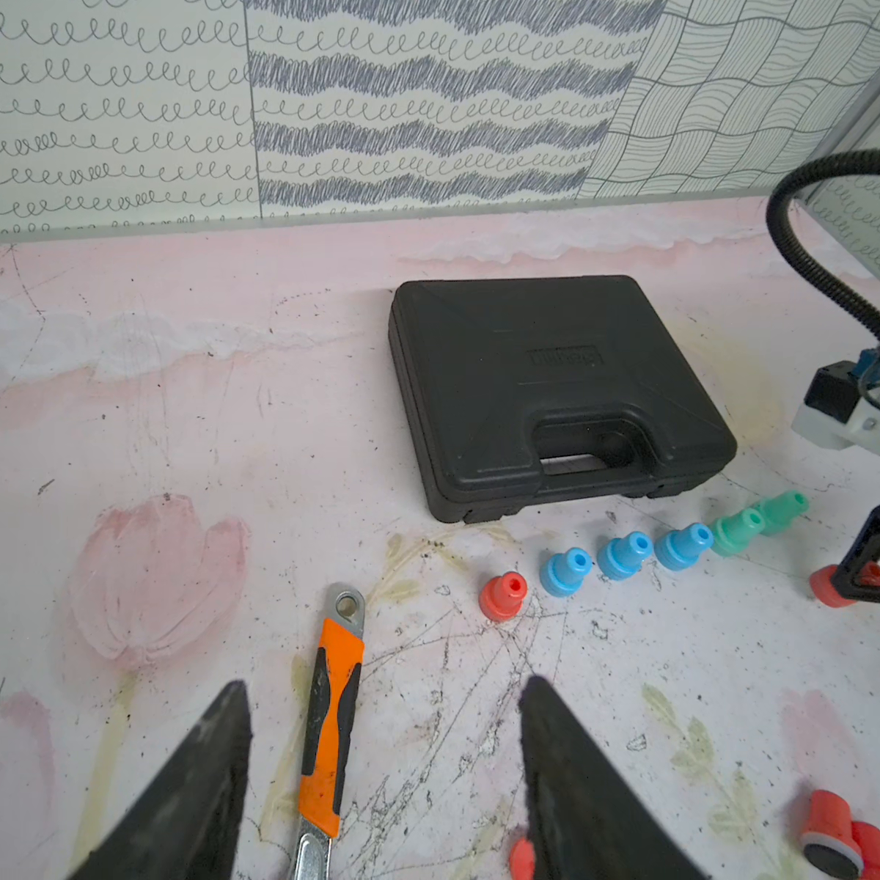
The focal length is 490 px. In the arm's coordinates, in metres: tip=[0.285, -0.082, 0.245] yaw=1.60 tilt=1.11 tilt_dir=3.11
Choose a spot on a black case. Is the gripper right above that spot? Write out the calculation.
Black case: pixel (539, 368)
Going straight down, the gripper lands at: (340, 781)
Offset right in the picture: about 0.136 m
Offset up in the picture: about 0.241 m
Picture right, in the arm's axes = (cos(yaw), sin(yaw)) = (cos(1.60), sin(1.60)) = (-0.029, 1.000)
Picture up, in the arm's axes = (-sin(yaw), cos(yaw)) = (-1.000, -0.029)
Move = offset right * picture right + offset up * picture up = 0.136 * (-0.029, 1.000) + 0.241 * (-1.000, -0.029) = (-0.245, 0.129) m
Goal = tip + move = (0.285, -0.082) + (-0.245, 0.129) = (0.040, 0.047) m
Length of the move = sqrt((-0.245)^2 + 0.129^2) = 0.277 m
Lined up (within 0.02 m)? 0.277 >= 0.02, so no
